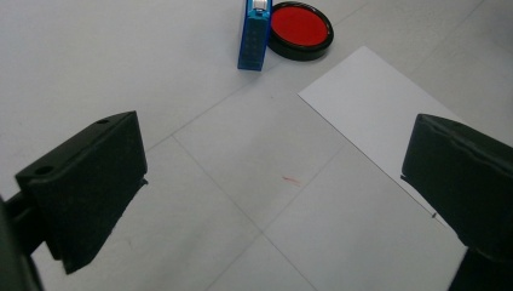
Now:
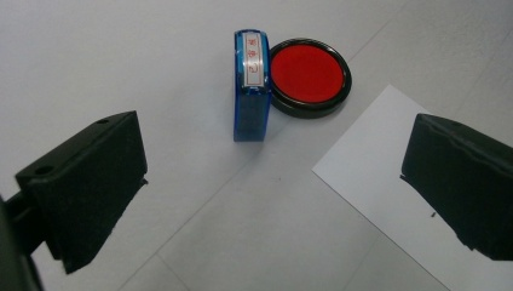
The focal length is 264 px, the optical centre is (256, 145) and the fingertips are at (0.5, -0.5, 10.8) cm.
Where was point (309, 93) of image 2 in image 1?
[299, 39]
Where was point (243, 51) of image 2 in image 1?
out of view
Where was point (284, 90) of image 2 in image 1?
[280, 34]
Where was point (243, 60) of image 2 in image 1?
out of view
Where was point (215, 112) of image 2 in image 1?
[224, 47]
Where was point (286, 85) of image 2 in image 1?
[282, 31]
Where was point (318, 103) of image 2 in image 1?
[307, 46]
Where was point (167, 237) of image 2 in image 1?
[180, 125]
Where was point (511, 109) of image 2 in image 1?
[456, 74]
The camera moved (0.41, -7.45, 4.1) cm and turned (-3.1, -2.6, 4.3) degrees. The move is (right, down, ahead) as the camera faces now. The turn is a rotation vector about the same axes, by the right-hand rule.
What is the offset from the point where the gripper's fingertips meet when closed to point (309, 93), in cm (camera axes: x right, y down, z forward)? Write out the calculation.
In image 1: (299, 39)
Lens distortion: small
Without the rotation = (299, 39) rotated by (3.1, 2.6, -4.3) degrees = (304, 18)
Shift in y = 18 − 93 = -75 px
Pixels from centre = 18 − 145 = -127 px
Depth = (focal length × move down − pixels from centre × move ahead) ÷ shift = (264 × (-7.45) − (-127) × 4.1) ÷ (-75) = (-1966.8 − (-520.7)) ÷ (-75) = -1446.1 ÷ (-75) = 19.3 cm
Right of the camera = (x − centre x) × depth ÷ focal length = (309 − 256) × 19.3 ÷ 264 = 3.9 cm
Down from the camera = (y − centre y) × depth ÷ focal length = (93 − 145) × 19.3 ÷ 264 = -3.8 cm
From the fingertips = (right, down, depth) − fingertips = (3.9, -3.8, 19.3) − (0.5, -0.5, 10.8) = (3.4, -3.3, 8.5) cm
Between the fingers? no
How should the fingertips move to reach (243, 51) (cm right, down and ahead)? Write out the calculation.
In image 1: out of view, so can't triangulate
Estimated depth ≈ 14.7 cm
Right of the camera = (x − centre x) × depth ÷ focal length = (243 − 256) × 14.7 ÷ 264 = -0.7 cm
Down from the camera = (y − centre y) × depth ÷ focal length = (51 − 145) × 14.7 ÷ 264 = -5.2 cm
From the fingertips = (right, down, depth) − fingertips = (-0.7, -5.2, 14.7) − (0.5, -0.5, 10.8) = (-1.2, -4.7, 3.9) cm
Between the fingers? no
